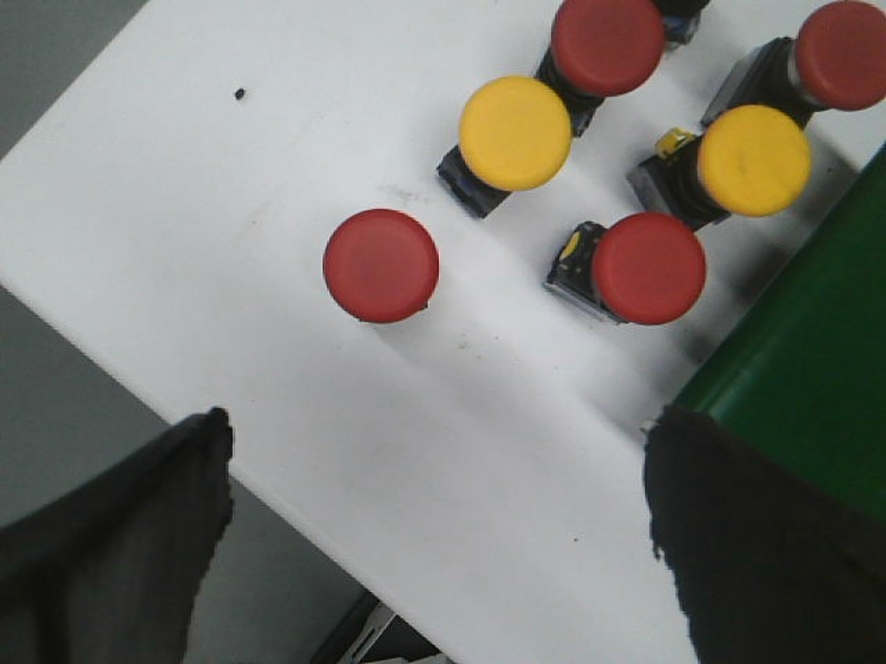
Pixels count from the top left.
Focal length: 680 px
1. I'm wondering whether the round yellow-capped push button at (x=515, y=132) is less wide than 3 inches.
Yep
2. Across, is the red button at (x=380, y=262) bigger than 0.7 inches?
Yep
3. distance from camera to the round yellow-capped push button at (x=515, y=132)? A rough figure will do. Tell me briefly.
Approximately 9 inches.
